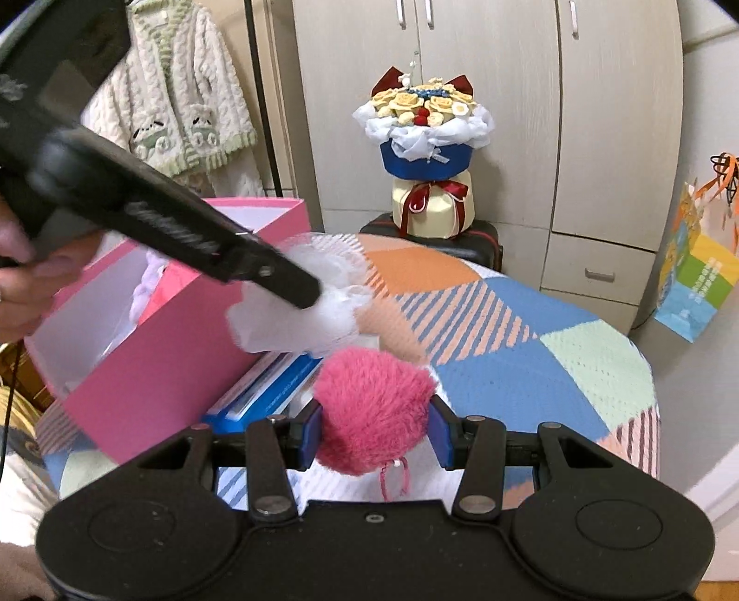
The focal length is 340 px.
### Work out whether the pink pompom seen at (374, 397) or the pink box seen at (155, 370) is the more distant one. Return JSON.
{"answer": "pink box"}

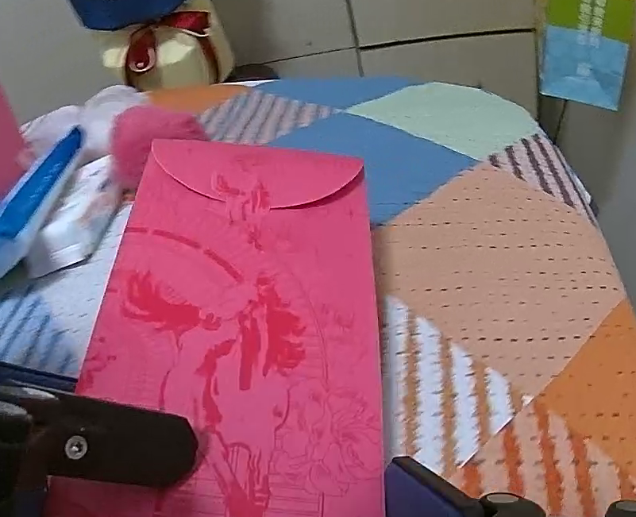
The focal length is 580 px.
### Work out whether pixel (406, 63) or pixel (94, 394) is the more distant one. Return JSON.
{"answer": "pixel (406, 63)"}

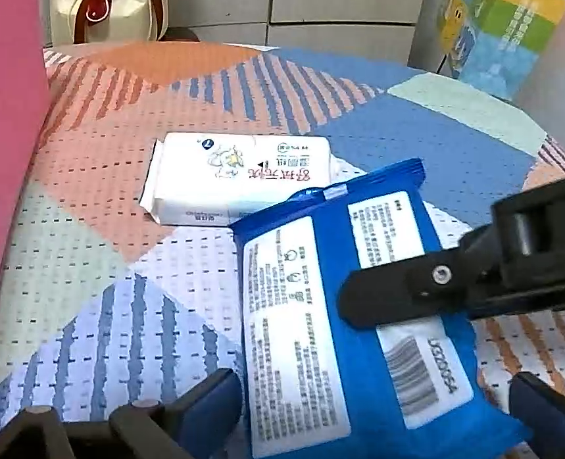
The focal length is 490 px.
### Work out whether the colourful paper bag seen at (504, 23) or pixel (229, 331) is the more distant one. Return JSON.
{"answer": "colourful paper bag seen at (504, 23)"}

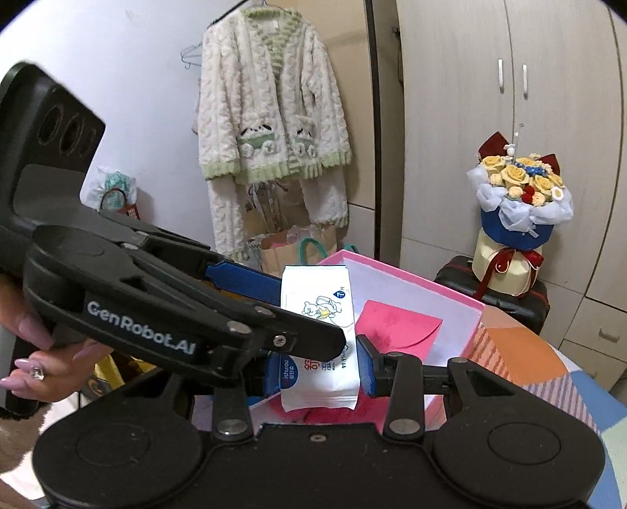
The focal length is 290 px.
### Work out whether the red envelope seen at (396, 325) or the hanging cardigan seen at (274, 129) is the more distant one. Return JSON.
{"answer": "hanging cardigan"}

